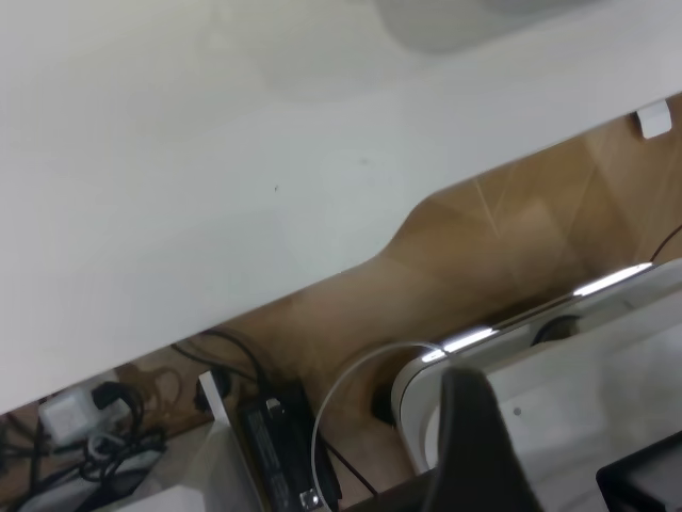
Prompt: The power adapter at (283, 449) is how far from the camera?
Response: 113.9 cm

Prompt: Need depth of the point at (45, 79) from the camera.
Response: 41.1 cm

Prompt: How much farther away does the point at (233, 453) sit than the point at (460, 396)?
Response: 101.0 cm

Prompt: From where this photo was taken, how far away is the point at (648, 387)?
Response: 80.9 cm

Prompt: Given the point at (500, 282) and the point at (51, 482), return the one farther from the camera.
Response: The point at (500, 282)

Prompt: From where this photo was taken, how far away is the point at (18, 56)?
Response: 41.0 cm

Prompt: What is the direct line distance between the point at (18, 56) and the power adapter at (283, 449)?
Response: 86.4 cm

